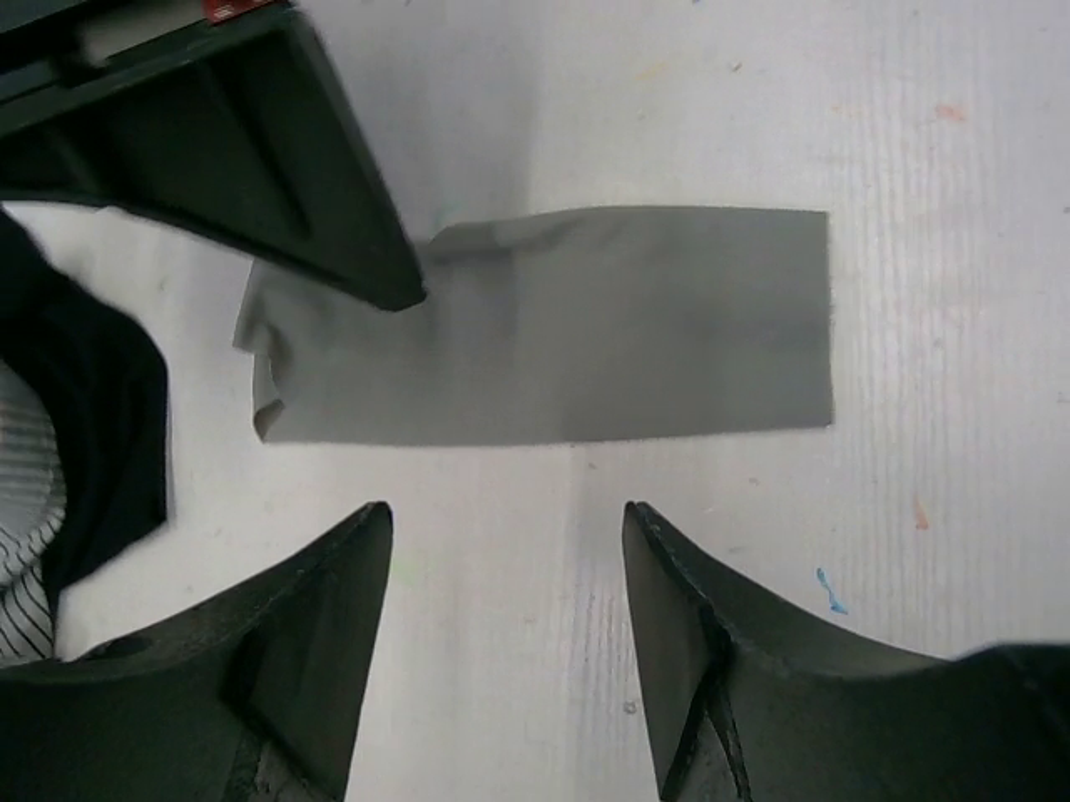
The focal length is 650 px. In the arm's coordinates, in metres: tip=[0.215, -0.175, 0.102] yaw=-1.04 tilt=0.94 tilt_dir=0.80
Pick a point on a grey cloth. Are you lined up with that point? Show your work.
Grey cloth: pixel (589, 324)
Going straight down, the gripper lands at: (609, 487)
Error right in the image ≈ -0.008 m
Error up in the image ≈ 0.060 m
Image right, in the arm's axes = (cos(yaw), sin(yaw)) = (cos(-1.04), sin(-1.04)) = (0.506, -0.862)
Image up, in the arm's axes = (-sin(yaw), cos(yaw)) = (0.862, 0.506)
Move = error right × image right + error up × image up = -0.008 × (0.506, -0.862) + 0.060 × (0.862, 0.506) = (0.048, 0.037) m
Goal = tip + move = (0.215, -0.175) + (0.048, 0.037) = (0.263, -0.138) m
Length of the move = √(0.048² + 0.037²) = 0.061 m
Lined up (within 0.02 m)? 0.061 ≥ 0.02, so no
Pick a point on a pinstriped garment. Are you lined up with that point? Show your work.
Pinstriped garment: pixel (30, 472)
Going straight down, the gripper lands at: (609, 487)
Error right in the image ≈ -0.242 m
Error up in the image ≈ 0.003 m
Image right, in the arm's axes = (cos(yaw), sin(yaw)) = (cos(-1.04), sin(-1.04)) = (0.506, -0.862)
Image up, in the arm's axes = (-sin(yaw), cos(yaw)) = (0.862, 0.506)
Move = error right × image right + error up × image up = -0.242 × (0.506, -0.862) + 0.003 × (0.862, 0.506) = (-0.120, 0.210) m
Goal = tip + move = (0.215, -0.175) + (-0.120, 0.210) = (0.095, 0.035) m
Length of the move = √((-0.120)² + 0.210²) = 0.242 m
Lined up (within 0.02 m)? 0.242 ≥ 0.02, so no
